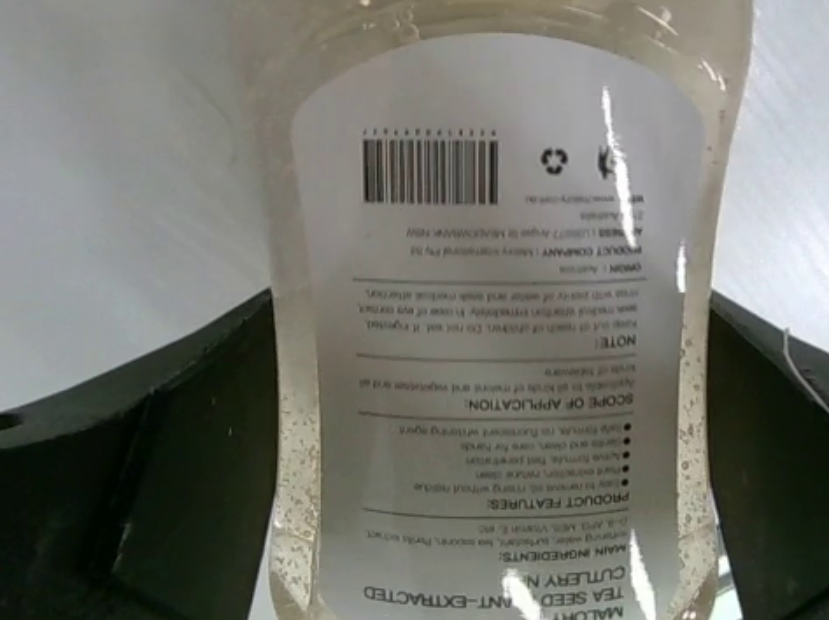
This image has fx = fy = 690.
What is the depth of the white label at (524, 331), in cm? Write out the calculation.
Actual span ≈ 6.1 cm
Edge pixels: (316, 331), (680, 331)
Span in pixels = 680 − 316 = 364 px
Depth = focal length × actual span ÷ span in pixels = 690 × 6.1 ÷ 364 = 11.6 cm
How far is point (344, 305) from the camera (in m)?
0.111
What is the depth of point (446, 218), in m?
0.107
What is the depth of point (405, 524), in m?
0.118
